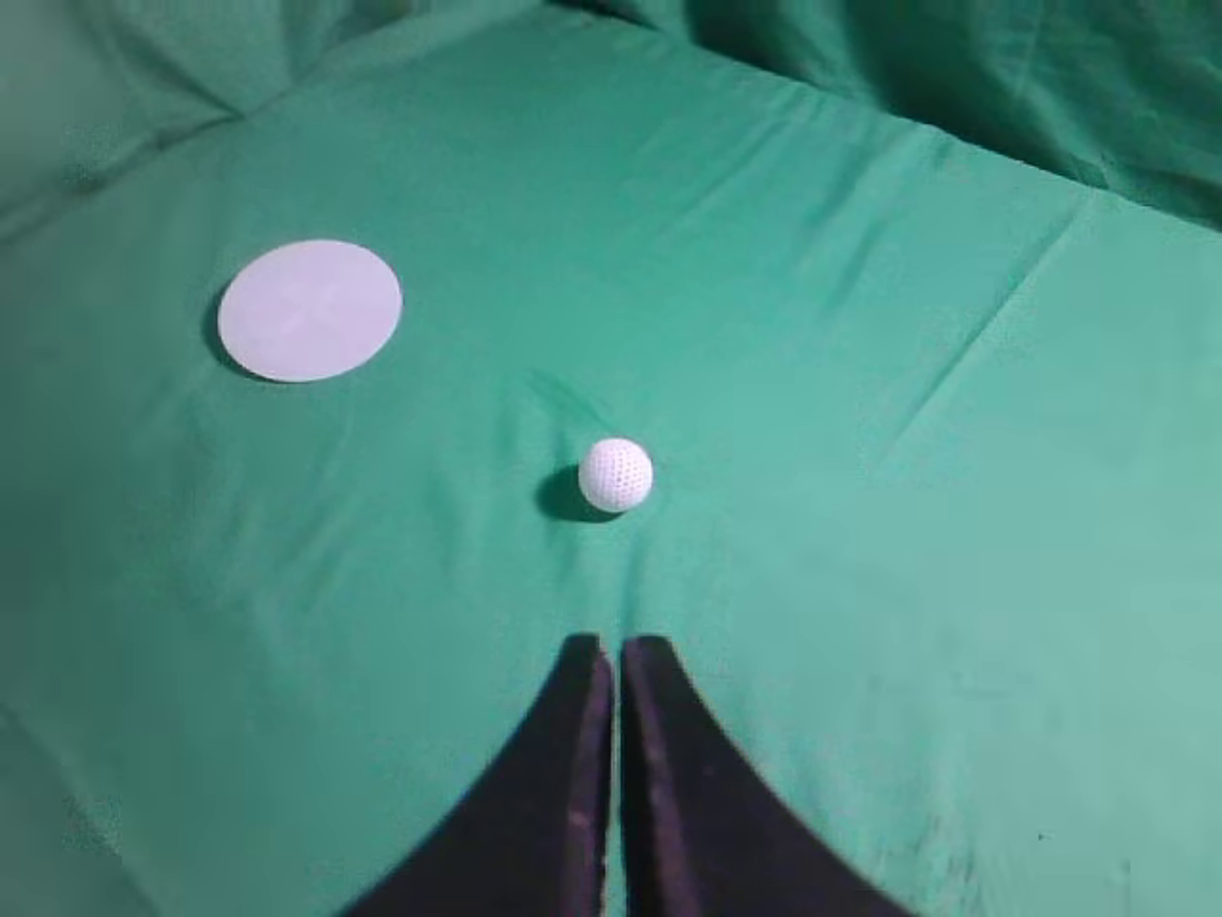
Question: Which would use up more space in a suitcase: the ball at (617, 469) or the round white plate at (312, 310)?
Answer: The round white plate.

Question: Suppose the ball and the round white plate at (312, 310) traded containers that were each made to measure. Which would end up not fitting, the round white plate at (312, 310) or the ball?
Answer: The round white plate.

